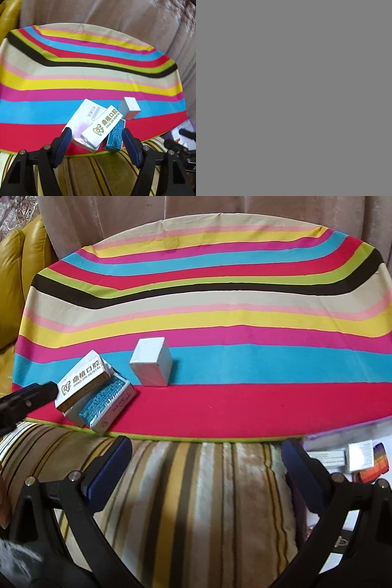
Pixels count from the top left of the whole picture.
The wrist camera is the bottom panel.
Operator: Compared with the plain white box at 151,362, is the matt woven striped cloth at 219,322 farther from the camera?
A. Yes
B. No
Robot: A
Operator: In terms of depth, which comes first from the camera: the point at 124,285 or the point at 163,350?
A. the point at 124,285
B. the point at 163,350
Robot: B
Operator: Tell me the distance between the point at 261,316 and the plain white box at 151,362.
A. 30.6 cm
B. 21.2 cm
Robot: B
